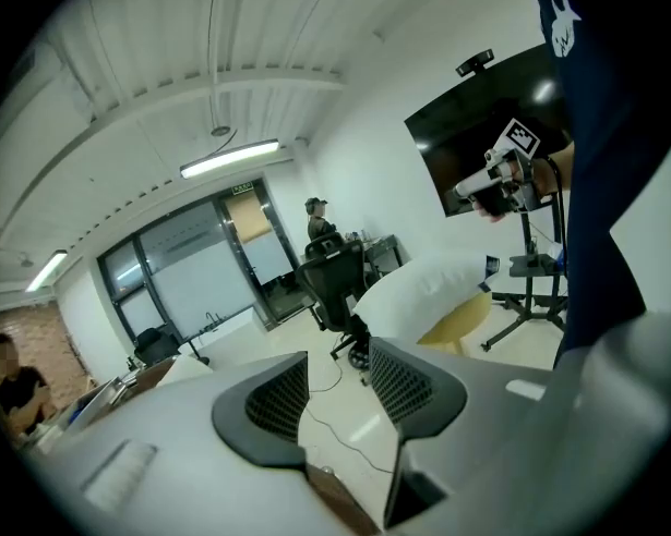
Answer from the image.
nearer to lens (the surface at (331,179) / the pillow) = pillow
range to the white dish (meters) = Not in frame
